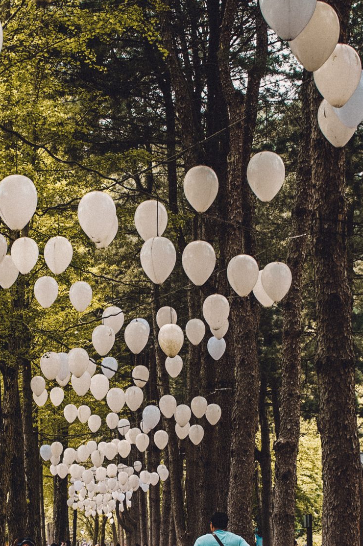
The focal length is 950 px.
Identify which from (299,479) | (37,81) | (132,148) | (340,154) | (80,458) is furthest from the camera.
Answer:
(299,479)

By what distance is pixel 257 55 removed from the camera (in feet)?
61.4

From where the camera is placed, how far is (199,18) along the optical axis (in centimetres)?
2342

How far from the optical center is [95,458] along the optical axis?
1267 inches

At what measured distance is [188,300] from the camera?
2367 cm

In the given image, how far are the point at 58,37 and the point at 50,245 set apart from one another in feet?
9.08

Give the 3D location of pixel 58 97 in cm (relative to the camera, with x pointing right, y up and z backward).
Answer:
(-245, 343, -1937)

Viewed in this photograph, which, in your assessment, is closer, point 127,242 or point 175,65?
point 175,65

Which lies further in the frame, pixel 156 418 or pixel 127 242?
pixel 127 242

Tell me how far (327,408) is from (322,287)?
1.51 meters

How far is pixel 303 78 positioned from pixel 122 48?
4.76m

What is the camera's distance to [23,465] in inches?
812

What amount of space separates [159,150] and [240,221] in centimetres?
886

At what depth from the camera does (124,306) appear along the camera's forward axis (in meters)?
31.3

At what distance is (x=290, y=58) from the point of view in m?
22.0

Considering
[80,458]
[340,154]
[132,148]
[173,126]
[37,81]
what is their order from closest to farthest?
[340,154]
[37,81]
[132,148]
[173,126]
[80,458]

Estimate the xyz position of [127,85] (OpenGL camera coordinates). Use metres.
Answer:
(-1.23, 4.15, -22.00)

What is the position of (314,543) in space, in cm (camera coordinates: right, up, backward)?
(828, -1667, -5785)

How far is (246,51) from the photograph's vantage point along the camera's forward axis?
21887 millimetres

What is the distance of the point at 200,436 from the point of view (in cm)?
2223

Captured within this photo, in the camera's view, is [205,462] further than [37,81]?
Yes

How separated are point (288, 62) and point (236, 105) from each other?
4152mm

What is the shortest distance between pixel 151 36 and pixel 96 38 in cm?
477
